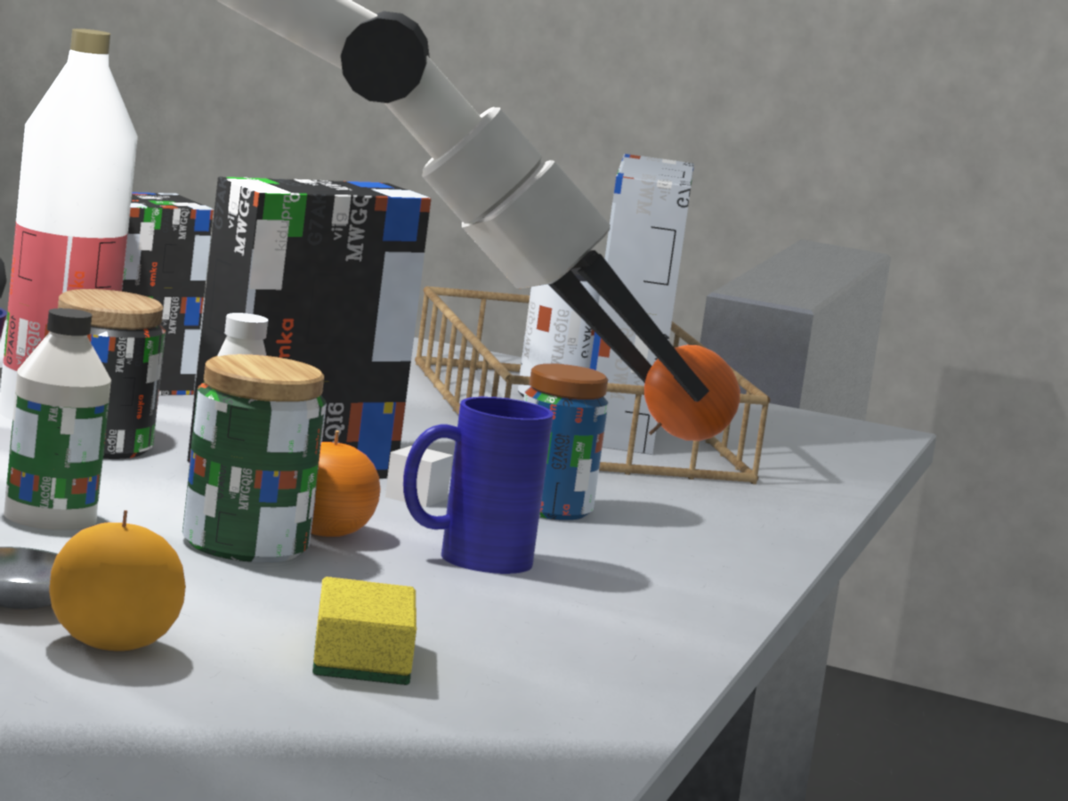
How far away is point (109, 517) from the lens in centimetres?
204.3

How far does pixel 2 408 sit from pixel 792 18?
83.62 inches

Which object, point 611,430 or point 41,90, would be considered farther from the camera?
point 41,90

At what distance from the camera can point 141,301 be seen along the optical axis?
2225 mm

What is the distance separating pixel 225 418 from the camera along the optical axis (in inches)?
76.99

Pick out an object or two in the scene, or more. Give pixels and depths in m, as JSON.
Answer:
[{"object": "sponge", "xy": [365, 631], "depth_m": 1.748}, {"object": "box", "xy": [645, 274], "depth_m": 2.435}]

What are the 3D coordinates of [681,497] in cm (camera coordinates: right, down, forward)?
(11.9, 7.8, 233.0)

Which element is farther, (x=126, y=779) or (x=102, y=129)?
(x=102, y=129)

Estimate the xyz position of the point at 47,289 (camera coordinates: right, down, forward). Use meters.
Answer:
(-0.382, -0.087, 2.257)

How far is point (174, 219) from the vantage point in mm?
2408

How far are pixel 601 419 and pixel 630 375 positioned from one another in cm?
26.0

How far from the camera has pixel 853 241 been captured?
4198 millimetres

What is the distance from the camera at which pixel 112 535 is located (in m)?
1.728

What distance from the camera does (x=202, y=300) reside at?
2.442 metres

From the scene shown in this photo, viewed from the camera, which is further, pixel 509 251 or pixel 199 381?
pixel 199 381

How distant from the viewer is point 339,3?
181.9 cm

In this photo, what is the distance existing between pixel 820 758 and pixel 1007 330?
70.3 centimetres

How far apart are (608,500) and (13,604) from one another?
62.6 centimetres
